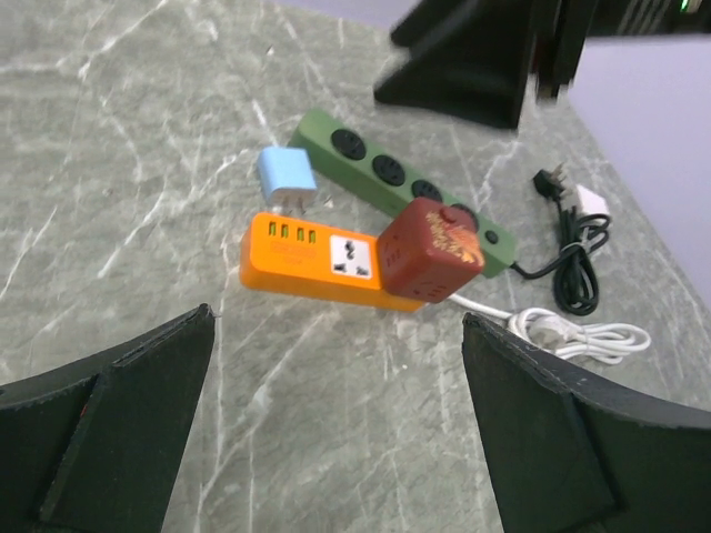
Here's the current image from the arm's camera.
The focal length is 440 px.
Which horizontal direction does the orange power strip located at x=292, y=255 take toward the red adapter in this image, right or left? Right.
On screen, relative to the red adapter, is the green power strip located at x=349, y=160 up or down? Up.
Does the red adapter have a width above 2 inches? Write 1 for yes and 0 for no. 1
